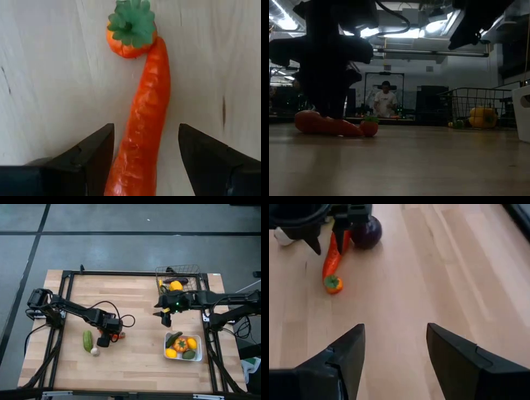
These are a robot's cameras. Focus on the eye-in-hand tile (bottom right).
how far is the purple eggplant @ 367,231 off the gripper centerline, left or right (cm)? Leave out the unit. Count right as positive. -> -3.2
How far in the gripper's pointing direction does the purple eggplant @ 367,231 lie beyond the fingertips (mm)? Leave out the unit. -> 291
